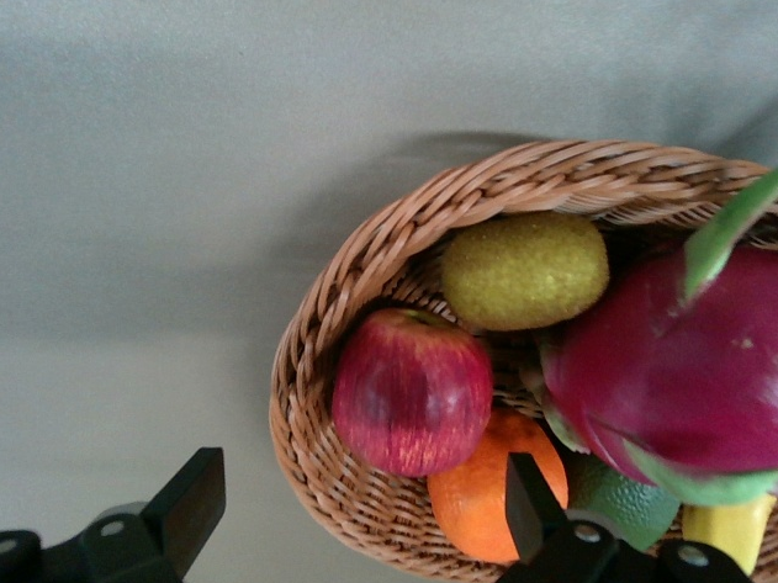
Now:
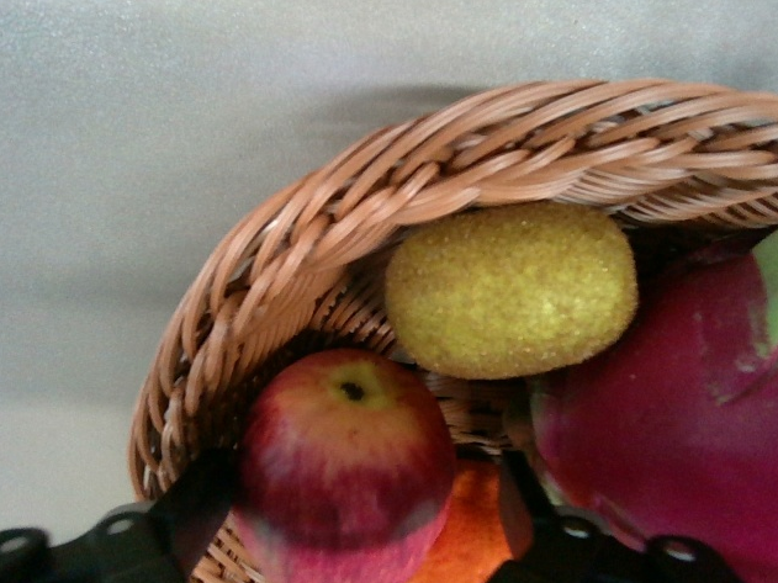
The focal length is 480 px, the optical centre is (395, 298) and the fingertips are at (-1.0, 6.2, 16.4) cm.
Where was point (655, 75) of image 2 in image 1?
[619, 129]
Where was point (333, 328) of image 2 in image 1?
[398, 302]
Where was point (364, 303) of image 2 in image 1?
[418, 285]
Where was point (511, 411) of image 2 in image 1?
[525, 365]
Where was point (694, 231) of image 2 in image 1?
[656, 231]
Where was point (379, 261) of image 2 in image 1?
[431, 253]
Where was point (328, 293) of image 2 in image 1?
[393, 278]
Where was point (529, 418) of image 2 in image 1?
[539, 363]
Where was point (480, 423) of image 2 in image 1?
[501, 379]
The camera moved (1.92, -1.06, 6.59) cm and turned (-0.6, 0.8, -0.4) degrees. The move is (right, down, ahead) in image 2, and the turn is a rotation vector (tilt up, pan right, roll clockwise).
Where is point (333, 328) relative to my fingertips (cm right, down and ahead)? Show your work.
Match in image 1: (398, 302)
Lens distortion: small
Without the rotation = (398, 302) rotated by (0.6, -0.8, 0.4) degrees = (391, 297)
Disparity in x = 391 - 333 = 58 px
Pixels from centre = 391 - 395 = -4 px
Depth = (focal length * move right - pixels from centre * move ahead) / disparity = (480 * 1.92 - (-4) * 6.59) / 58 = (921.6 - (-26.36)) / 58 = 947.96 / 58 = 16.3 cm
Right of the camera = (x - centre x) * depth / focal length = (333 - 395) * 16.3 / 480 = -2.1 cm
Down from the camera = (y - centre y) * depth / focal length = (328 - 298) * 16.3 / 480 = 1.0 cm
Offset = (right, down, depth) - fingertips = (-2.1, 1.0, 16.3) - (-1.0, 6.2, 16.4) = (-1.1, -5.2, -0.1) cm
If I closed now, would that point be between the fingertips? no
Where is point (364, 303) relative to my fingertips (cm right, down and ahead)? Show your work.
Match in image 1: (418, 285)
Lens distortion: small
Without the rotation = (418, 285) rotated by (0.6, -0.8, 0.4) degrees = (411, 280)
Disparity in x = 411 - 364 = 47 px
Pixels from centre = 411 - 395 = 16 px
Depth = (focal length * move right - pixels from centre * move ahead) / disparity = (480 * 1.92 - 16 * 6.59) / 47 = (921.6 - 105.44) / 47 = 816.16 / 47 = 17.4 cm
Right of the camera = (x - centre x) * depth / focal length = (364 - 395) * 17.4 / 480 = -1.1 cm
Down from the camera = (y - centre y) * depth / focal length = (303 - 298) * 17.4 / 480 = 0.2 cm
Offset = (right, down, depth) - fingertips = (-1.1, 0.2, 17.4) - (-1.0, 6.2, 16.4) = (-0.1, -6.0, 1.0) cm
If I closed now, would that point be between the fingertips? no
